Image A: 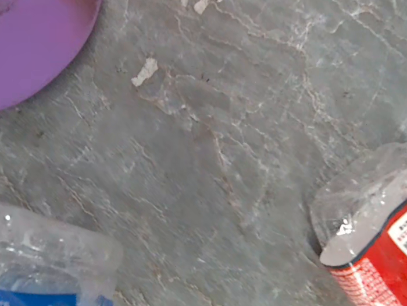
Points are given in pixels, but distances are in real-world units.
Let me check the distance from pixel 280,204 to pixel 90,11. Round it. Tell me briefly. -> Pixel 280,204 and pixel 90,11 sit about 0.13 meters from each other.
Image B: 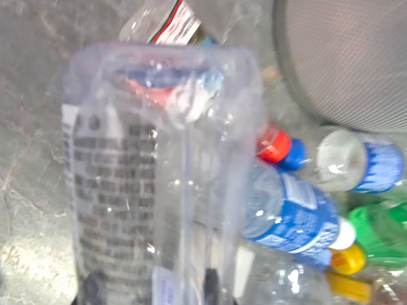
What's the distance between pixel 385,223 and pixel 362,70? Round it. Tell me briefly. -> The estimated distance from pixel 362,70 to pixel 385,223 is 0.16 meters.
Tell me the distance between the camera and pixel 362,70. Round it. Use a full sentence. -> The estimated depth of pixel 362,70 from the camera is 0.25 meters.
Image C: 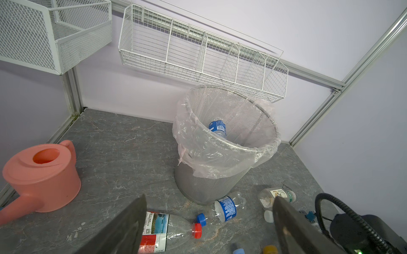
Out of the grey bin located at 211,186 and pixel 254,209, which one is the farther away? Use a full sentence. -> As for the grey bin located at 211,186 and pixel 254,209, the farther away is pixel 254,209.
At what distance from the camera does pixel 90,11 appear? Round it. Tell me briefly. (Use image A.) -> The picture puts pixel 90,11 at a depth of 0.18 meters.
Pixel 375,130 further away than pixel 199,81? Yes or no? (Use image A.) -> yes
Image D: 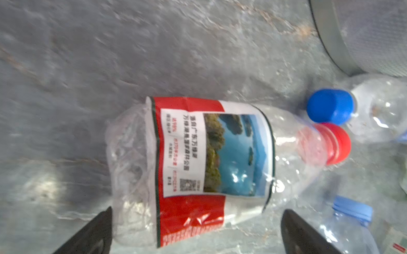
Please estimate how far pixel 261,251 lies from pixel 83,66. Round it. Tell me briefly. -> Between pixel 261,251 and pixel 83,66, the distance is 0.21 meters.
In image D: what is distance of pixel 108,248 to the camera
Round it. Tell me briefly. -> Pixel 108,248 sits 0.09 meters from the camera.
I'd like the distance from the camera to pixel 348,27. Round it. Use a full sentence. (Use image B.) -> Seen from the camera, pixel 348,27 lies at a depth of 0.24 meters.
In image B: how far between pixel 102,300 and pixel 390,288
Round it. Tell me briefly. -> Pixel 102,300 and pixel 390,288 are 0.38 meters apart.
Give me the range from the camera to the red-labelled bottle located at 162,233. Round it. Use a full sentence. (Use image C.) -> The red-labelled bottle located at 162,233 is at a depth of 0.34 meters.
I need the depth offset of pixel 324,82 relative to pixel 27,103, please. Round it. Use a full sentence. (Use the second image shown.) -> Pixel 324,82 sits deeper in the scene than pixel 27,103, by 0.10 meters.
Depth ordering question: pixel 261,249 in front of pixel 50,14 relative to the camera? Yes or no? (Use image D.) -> no
